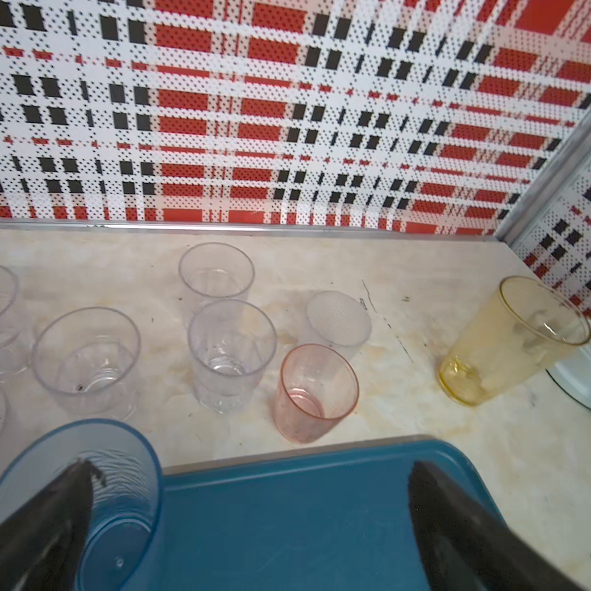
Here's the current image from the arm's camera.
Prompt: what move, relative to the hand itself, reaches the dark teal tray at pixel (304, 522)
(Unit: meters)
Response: 0.049 m right; 0.216 m down; 0.115 m forward

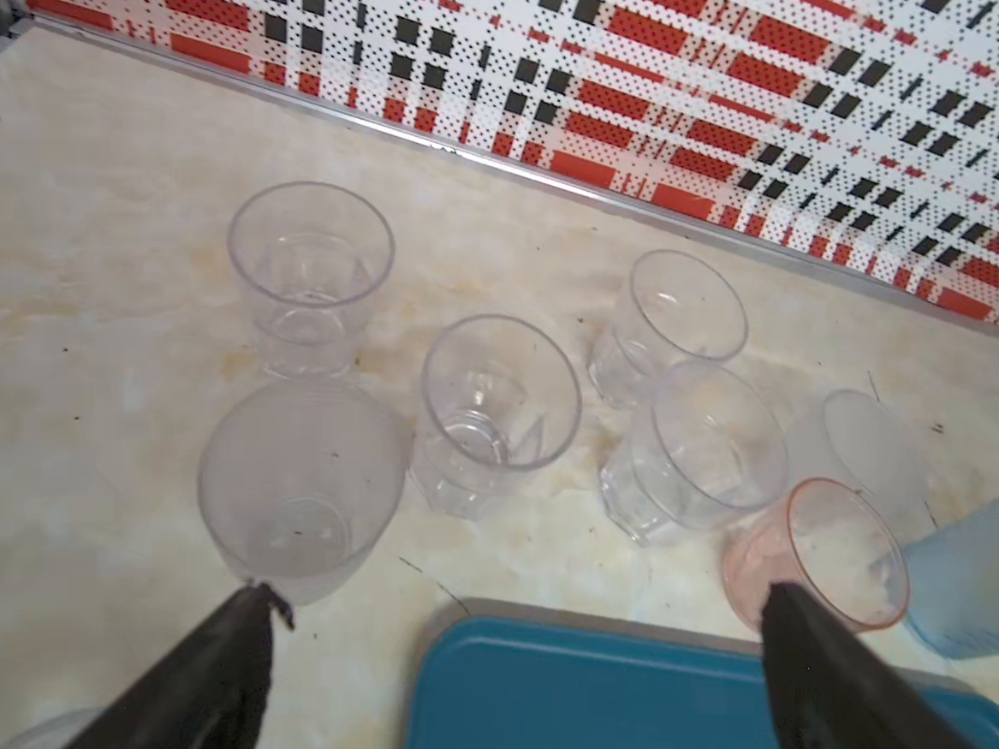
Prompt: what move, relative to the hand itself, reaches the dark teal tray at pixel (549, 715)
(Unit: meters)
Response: 0.017 m right; 0.220 m down; 0.105 m forward

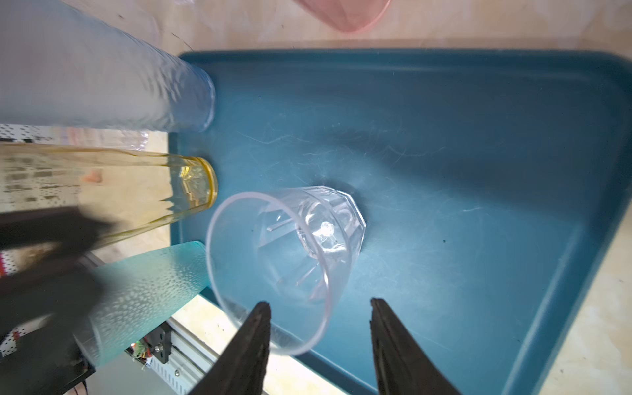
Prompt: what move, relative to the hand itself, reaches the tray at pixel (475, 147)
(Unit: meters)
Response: 0.102 m right; 0.049 m up; 0.081 m forward

